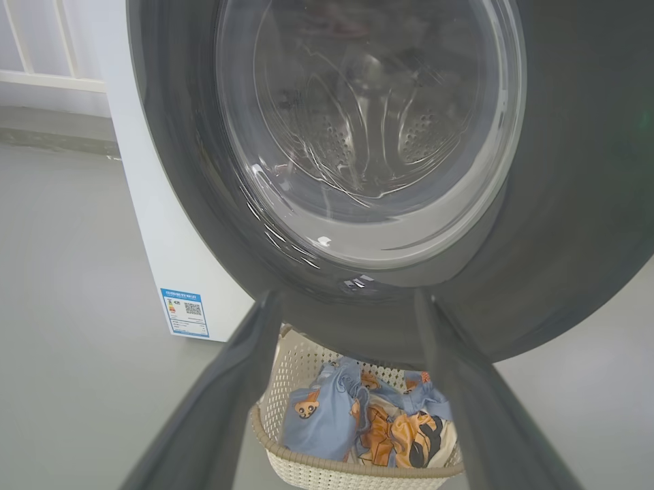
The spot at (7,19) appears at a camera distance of 48.6 inches.
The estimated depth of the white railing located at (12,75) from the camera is 53.5 inches.
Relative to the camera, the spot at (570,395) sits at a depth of 23.9 inches.
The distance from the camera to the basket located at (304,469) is 14.7 inches.
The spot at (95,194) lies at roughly 44.6 inches from the camera.
